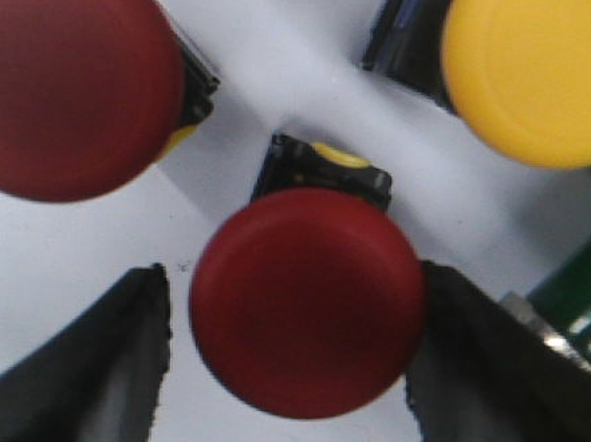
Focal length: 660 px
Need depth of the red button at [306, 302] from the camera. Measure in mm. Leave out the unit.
105
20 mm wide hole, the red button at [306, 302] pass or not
No.
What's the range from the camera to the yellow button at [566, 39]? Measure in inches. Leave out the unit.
3.9
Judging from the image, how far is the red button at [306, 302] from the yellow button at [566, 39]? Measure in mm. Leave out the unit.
57
